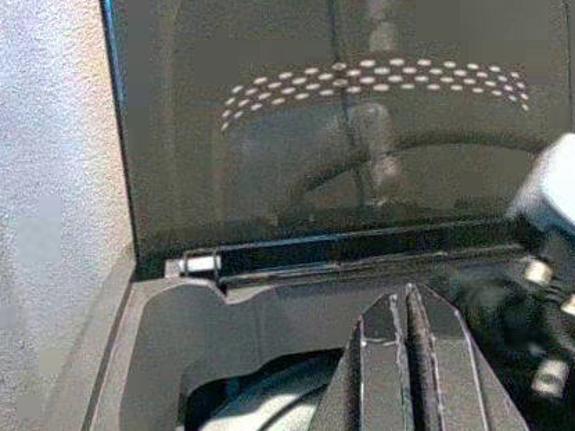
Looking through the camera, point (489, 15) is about 47 cm away.
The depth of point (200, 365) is 44 cm.
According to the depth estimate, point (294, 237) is 48 cm from the camera.
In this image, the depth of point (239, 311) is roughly 45 cm.
